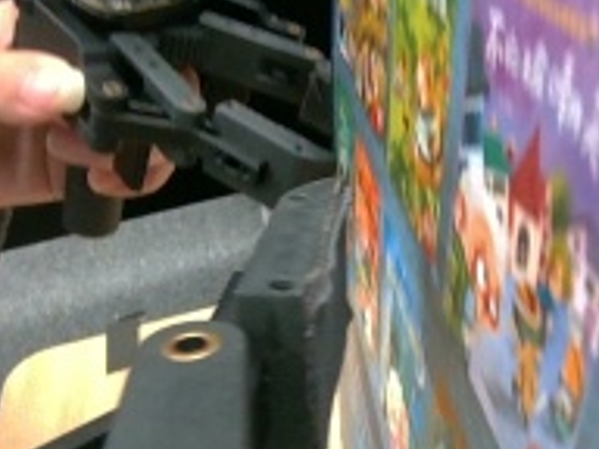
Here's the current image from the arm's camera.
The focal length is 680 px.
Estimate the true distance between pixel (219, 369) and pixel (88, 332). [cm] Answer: 143.4
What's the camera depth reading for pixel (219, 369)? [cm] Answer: 7.6
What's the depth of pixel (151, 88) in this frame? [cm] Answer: 21.4
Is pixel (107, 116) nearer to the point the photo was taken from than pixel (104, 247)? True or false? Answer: true
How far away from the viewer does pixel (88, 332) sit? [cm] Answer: 143.8
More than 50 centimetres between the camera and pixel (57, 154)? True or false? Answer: false
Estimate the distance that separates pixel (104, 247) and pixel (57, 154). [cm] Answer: 146.1
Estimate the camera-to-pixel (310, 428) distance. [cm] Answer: 8.9
